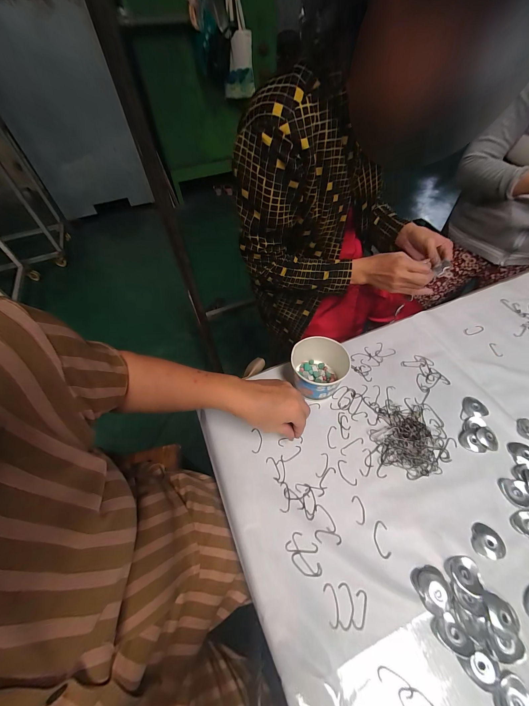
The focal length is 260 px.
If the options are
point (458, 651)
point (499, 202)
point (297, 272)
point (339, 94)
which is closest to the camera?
point (458, 651)

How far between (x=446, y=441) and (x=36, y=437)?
1.634ft

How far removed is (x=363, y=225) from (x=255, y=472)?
1.936 ft

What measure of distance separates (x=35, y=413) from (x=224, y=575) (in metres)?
0.384

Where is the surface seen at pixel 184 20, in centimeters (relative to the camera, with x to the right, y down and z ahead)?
(-52.9, -221.5, 167.2)

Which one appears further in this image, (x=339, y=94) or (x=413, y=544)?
(x=339, y=94)

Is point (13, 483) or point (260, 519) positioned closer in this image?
point (13, 483)

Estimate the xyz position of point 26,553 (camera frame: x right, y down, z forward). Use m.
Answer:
(-0.160, 0.134, 0.185)

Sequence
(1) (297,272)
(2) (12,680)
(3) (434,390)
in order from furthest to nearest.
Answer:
(1) (297,272) → (3) (434,390) → (2) (12,680)

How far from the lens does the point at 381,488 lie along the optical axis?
38.1cm

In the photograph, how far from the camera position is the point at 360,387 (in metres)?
0.477

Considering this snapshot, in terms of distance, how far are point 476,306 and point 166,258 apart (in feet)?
7.052

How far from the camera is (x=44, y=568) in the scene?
7.65 inches

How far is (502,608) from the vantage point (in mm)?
300

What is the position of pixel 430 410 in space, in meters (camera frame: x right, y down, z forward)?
(0.278, 0.093, 0.443)

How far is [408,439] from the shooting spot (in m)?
0.411

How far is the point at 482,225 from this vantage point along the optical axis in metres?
0.794

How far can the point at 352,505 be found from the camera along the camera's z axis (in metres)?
0.372

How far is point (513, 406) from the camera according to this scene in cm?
44.2

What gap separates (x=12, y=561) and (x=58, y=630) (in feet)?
0.225

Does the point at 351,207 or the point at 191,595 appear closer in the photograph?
the point at 191,595

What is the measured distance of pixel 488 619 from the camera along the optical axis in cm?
29.6

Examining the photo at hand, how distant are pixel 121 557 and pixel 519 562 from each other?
1.478ft
